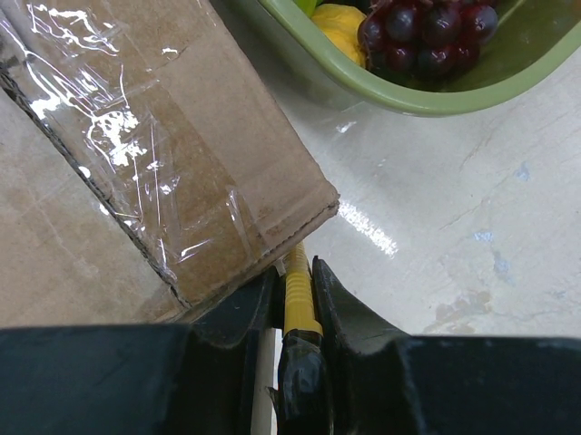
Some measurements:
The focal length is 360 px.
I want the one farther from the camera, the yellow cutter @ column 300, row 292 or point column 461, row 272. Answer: point column 461, row 272
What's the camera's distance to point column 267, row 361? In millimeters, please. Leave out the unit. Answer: 79
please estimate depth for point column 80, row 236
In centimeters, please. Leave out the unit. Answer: 9.6
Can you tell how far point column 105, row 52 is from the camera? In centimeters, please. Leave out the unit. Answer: 9.2
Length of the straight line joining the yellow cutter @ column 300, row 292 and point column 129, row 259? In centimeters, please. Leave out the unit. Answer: 4.9
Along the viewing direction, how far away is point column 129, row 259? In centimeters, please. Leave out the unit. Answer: 9.8
